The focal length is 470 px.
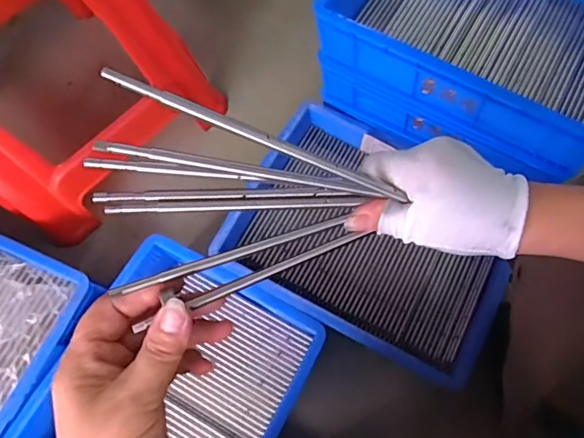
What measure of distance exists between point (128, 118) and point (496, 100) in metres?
0.549

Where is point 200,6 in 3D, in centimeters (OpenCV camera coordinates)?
(-18.6, -44.5, 98.5)

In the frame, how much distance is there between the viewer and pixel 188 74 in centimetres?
79.6

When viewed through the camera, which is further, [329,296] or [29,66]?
[29,66]

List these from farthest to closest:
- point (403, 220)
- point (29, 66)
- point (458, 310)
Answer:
1. point (29, 66)
2. point (458, 310)
3. point (403, 220)

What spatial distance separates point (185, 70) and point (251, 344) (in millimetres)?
450

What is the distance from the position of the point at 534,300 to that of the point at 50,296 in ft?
2.107

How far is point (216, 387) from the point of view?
712 mm

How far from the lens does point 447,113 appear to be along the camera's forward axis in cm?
62.4

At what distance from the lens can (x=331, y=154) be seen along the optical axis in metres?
0.792

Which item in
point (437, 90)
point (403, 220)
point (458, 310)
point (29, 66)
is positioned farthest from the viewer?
point (29, 66)

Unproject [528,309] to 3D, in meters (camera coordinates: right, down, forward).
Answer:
(0.225, 0.086, 0.430)

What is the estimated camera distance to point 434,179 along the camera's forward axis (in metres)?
0.291

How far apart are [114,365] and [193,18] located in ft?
2.803

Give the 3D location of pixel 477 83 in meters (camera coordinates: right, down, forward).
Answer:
(0.224, -0.164, 0.536)

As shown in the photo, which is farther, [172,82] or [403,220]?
[172,82]

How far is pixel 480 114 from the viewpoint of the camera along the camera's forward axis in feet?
1.909

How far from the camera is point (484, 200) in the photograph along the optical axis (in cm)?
28.7

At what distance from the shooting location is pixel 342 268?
72.6cm

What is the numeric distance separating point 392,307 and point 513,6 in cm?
48.2

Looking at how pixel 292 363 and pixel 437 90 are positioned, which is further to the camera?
pixel 292 363

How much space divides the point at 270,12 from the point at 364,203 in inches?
29.97

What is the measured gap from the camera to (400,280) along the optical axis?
714 mm
